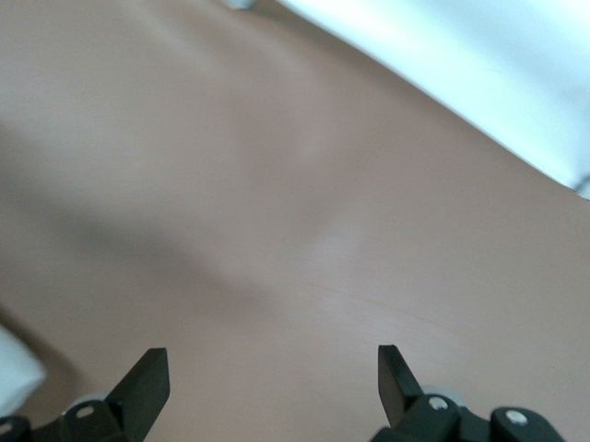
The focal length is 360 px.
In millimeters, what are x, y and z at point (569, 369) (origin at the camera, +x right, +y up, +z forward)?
(292, -158, 380)

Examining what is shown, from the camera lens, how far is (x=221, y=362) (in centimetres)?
33.6

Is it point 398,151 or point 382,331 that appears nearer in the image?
point 382,331

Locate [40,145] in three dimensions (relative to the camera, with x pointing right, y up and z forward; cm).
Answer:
(-24.4, 7.4, 33.5)

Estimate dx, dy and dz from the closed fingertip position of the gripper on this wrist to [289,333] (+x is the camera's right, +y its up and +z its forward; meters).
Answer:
(0.003, -0.049, 0.183)

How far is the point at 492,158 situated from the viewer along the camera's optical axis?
0.397 meters

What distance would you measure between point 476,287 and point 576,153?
209 mm

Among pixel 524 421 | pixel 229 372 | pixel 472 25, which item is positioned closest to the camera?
pixel 524 421

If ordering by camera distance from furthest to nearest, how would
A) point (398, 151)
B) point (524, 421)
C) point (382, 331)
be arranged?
point (398, 151), point (382, 331), point (524, 421)

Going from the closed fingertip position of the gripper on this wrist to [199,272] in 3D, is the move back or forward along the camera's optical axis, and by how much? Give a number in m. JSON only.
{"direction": "forward", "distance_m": 0.178}

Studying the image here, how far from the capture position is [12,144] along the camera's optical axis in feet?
1.089

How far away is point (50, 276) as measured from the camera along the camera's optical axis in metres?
0.324

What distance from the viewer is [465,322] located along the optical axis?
370mm

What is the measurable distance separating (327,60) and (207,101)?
0.136m

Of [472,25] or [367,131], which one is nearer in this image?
[367,131]

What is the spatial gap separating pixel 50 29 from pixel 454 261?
471 millimetres

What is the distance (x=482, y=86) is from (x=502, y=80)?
27mm

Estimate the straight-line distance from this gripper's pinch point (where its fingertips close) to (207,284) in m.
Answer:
0.193

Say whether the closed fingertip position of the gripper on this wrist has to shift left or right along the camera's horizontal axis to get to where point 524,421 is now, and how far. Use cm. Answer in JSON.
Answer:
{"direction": "right", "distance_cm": 7.1}

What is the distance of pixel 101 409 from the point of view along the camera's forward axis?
105 mm

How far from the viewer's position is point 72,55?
34.8cm

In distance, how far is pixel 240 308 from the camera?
34.3 centimetres

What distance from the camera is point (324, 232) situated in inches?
14.23

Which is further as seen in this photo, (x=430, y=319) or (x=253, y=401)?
(x=430, y=319)

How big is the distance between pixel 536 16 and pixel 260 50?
32.7cm

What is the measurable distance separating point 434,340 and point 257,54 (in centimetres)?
35.0

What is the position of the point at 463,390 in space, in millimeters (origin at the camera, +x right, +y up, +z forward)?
(170, -173, 363)
